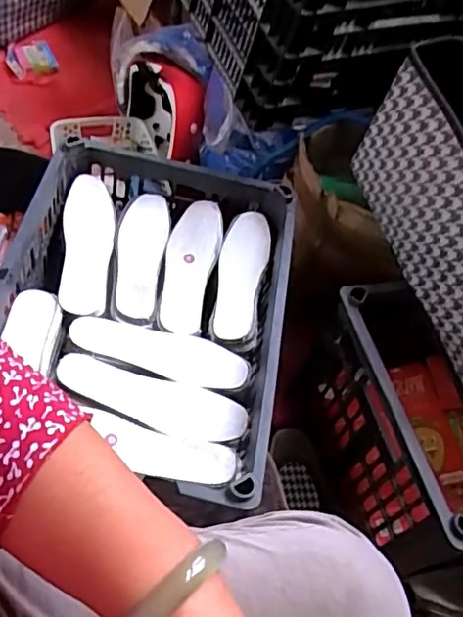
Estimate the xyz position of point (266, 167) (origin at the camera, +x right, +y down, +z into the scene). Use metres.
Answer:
(0.052, -0.228, 1.028)

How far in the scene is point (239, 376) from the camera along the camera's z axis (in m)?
0.74

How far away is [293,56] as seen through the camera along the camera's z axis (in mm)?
832

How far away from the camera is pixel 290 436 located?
2.944 ft

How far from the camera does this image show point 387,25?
0.89 m

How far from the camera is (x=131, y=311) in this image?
2.540ft

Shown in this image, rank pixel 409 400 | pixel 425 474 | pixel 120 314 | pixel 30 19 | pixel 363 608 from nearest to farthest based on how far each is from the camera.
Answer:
pixel 363 608, pixel 425 474, pixel 120 314, pixel 409 400, pixel 30 19

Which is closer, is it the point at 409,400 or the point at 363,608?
the point at 363,608

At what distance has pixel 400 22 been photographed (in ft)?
2.91

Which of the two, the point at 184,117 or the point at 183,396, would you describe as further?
the point at 184,117

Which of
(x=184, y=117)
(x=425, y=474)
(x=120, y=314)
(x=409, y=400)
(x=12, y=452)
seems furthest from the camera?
(x=184, y=117)

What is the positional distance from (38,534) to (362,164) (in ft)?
2.35

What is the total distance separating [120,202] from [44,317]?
0.27 meters

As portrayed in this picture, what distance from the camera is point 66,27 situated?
1512mm

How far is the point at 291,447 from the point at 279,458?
0.080 feet

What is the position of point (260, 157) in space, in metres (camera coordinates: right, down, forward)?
(0.042, -0.245, 1.029)

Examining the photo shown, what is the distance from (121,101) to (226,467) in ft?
3.02

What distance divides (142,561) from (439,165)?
23.90 inches

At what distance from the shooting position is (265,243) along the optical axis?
0.86 meters

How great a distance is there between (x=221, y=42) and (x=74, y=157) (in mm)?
331

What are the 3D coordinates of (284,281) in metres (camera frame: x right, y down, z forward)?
(0.063, -0.032, 0.776)

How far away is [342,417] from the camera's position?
85.1 cm

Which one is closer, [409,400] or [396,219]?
[396,219]
